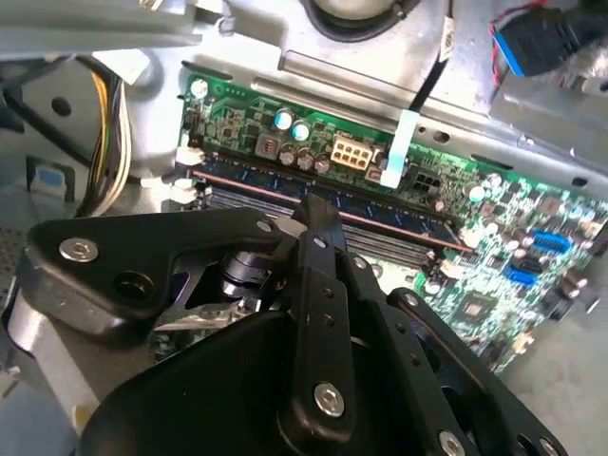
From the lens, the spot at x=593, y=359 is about 20 cm away.
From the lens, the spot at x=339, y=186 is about 19 cm away.
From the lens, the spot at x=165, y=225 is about 9 cm away.
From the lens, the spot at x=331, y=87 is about 19 cm away.
